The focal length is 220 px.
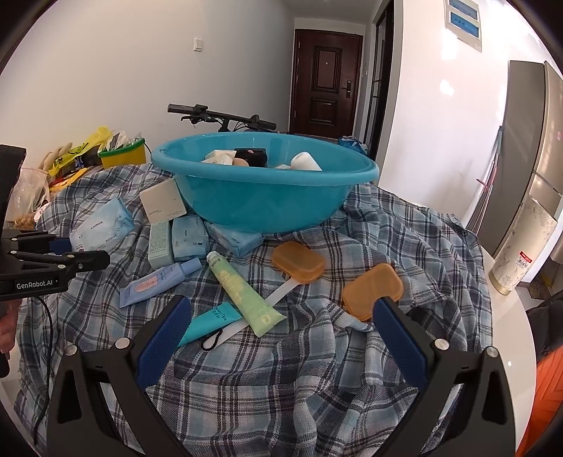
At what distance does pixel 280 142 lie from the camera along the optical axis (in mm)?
454

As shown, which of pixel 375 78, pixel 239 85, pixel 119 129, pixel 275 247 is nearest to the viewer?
pixel 275 247

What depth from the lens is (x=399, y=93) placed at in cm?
102.9

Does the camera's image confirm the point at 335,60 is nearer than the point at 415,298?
No

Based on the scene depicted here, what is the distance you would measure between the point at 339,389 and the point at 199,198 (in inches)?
9.86

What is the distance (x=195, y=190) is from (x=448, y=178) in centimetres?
175.5

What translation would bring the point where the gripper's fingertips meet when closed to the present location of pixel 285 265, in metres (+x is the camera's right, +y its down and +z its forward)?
(0.005, -0.002, 0.118)

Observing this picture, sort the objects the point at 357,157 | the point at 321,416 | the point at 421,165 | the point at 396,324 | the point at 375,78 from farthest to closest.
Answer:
the point at 375,78 > the point at 421,165 > the point at 357,157 > the point at 321,416 > the point at 396,324

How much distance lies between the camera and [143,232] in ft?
0.95

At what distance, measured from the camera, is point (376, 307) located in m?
0.10

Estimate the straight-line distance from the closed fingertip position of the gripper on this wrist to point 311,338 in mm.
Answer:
69

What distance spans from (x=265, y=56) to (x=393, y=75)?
1.60 metres

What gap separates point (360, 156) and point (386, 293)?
0.826ft

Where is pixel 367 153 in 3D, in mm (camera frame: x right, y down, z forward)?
(1083, -1013, 2390)

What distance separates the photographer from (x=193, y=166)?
183 mm

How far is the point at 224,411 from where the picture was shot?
0.13 meters

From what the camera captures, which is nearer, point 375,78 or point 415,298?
point 415,298

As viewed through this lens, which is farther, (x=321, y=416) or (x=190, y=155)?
(x=190, y=155)

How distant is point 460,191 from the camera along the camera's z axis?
1260 millimetres

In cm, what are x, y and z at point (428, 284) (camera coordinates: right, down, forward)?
(17.7, 5.9, 21.1)

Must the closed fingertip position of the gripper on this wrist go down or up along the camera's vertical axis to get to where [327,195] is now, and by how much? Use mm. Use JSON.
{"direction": "up", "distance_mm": 80}

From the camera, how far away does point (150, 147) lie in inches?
35.50

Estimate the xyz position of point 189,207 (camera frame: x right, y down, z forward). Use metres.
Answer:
(-0.143, -0.042, 0.316)

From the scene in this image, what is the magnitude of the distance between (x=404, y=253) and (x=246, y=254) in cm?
22.7

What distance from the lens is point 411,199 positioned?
1456mm

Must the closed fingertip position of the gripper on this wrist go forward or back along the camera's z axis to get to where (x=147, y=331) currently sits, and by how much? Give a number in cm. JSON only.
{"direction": "back", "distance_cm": 5.9}

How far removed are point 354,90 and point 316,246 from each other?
4082 mm
